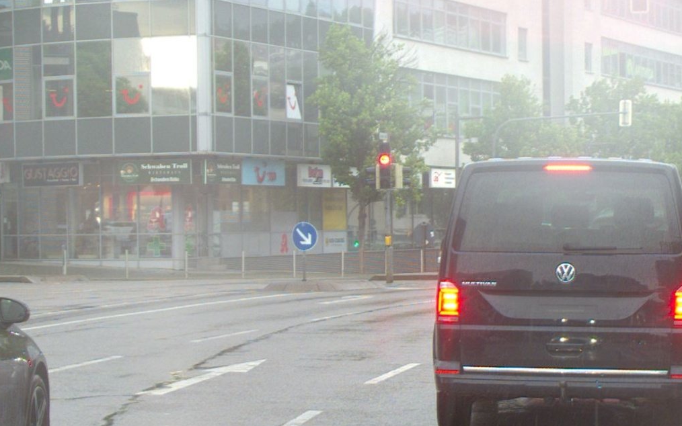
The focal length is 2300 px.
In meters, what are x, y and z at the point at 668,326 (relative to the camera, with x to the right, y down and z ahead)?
(2.17, 0.75, 15.32)

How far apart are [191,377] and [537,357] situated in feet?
21.6

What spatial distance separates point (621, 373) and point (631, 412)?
0.88 ft

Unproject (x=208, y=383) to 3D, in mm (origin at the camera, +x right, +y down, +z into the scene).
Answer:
(-1180, 1509, 20472)

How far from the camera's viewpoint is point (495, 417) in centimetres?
1551

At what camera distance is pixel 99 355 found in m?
24.0

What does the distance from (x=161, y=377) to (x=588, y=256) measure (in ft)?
22.4

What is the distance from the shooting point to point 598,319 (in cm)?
1544

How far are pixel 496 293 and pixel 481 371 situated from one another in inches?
20.7

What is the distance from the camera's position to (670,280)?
15.3 m

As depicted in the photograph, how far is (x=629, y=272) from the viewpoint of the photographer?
15.3m

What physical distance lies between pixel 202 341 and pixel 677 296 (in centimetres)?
1217

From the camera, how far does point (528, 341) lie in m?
15.4

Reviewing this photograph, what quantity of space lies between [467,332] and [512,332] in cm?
35

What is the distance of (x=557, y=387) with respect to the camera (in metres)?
15.4

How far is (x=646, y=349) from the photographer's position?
1533 centimetres

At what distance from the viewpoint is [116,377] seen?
21206 mm

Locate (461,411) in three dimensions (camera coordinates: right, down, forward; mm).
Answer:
(815, 1339, 15635)
